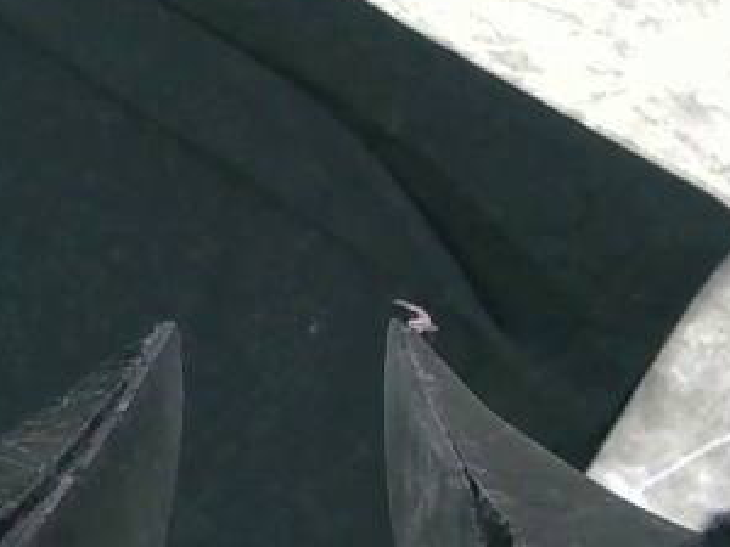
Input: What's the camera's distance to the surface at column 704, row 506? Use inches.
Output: 11.0 inches
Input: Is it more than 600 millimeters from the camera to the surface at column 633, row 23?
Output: nope
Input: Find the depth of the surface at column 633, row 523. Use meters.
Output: 0.078 meters
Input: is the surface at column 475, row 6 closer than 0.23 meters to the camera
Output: nope
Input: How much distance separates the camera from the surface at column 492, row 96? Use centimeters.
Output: 28.3 centimeters
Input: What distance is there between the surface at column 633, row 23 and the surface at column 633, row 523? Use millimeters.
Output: 235 millimeters
